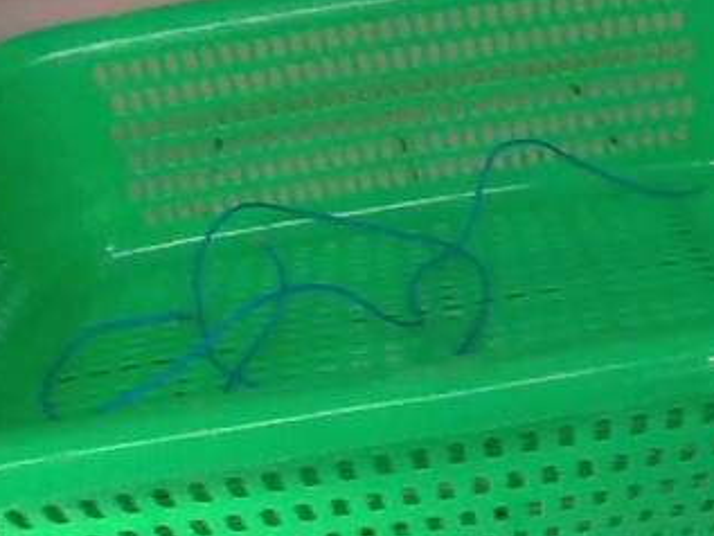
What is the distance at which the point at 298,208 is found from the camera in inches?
15.34

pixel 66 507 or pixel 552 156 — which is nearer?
pixel 66 507

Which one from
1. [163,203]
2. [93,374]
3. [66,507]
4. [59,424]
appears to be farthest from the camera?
[163,203]

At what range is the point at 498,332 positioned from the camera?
30.6 cm

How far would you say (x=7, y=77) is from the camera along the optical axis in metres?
0.358

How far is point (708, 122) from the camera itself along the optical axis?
36.8cm

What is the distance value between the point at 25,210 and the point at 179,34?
90mm

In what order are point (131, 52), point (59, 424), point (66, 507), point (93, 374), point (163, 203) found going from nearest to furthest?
point (59, 424), point (66, 507), point (93, 374), point (131, 52), point (163, 203)

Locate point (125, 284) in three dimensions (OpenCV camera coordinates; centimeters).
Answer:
(-9.4, 0.7, 37.8)

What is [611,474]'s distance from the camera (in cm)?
18.4

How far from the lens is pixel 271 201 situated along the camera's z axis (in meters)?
0.390

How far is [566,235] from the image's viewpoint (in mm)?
348

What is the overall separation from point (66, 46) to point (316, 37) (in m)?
0.097

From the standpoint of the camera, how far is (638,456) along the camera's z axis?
0.180 meters

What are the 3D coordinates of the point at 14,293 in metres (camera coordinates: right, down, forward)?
(-0.127, 0.010, 0.348)

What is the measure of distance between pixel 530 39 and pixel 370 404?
0.254 meters

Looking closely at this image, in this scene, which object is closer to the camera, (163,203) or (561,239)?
(561,239)

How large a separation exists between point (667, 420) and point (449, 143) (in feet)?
0.733

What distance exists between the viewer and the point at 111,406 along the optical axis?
31.3 cm

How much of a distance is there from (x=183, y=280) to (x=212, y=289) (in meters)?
0.016

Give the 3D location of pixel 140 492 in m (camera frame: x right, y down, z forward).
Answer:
(-0.041, 0.043, 0.175)

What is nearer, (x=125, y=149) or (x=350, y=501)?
(x=350, y=501)

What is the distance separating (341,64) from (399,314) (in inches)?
4.33
